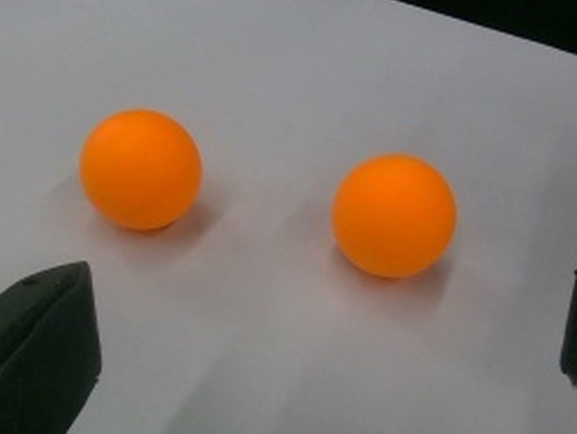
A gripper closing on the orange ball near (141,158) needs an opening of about 3.8 cm.
